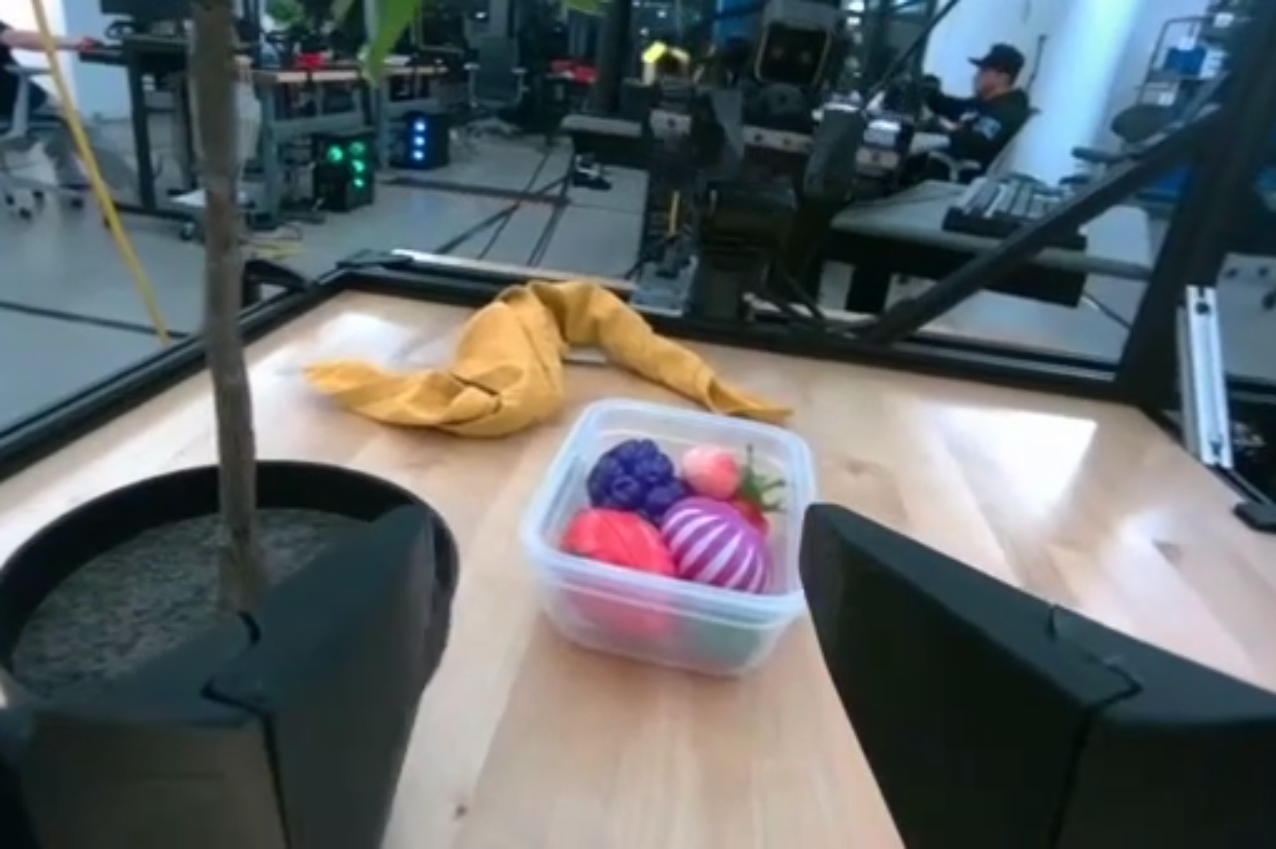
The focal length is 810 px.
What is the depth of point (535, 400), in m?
0.531
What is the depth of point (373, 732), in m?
0.080
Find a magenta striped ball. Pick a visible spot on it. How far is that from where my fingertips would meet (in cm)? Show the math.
Where the fingertips would meet: at (625, 549), depth ≈ 11.0 cm
Magenta striped ball: at (712, 540), depth ≈ 35.2 cm
Ahead = object depth − fingertip depth = 35.2 − 11.0 = 24.2 cm
Right of the fingertips ≈ 6.0 cm
Down from the fingertips ≈ 3.9 cm
Total distance = √(ahead² + right² + down²) = √(24.2² + 6.0² + 3.9²) = 25.2 cm
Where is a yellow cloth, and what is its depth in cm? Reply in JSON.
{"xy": [498, 395], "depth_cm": 54.6}
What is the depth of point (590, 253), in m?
2.824
